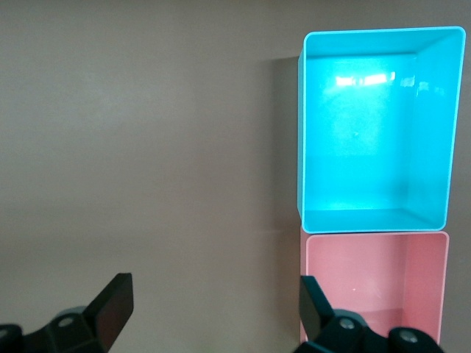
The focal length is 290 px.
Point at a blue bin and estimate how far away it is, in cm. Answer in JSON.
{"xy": [378, 88], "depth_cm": 53.4}
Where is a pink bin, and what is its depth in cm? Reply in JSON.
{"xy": [385, 277], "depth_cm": 59.5}
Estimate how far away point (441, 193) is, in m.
0.476
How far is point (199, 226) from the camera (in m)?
0.586
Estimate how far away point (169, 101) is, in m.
0.547
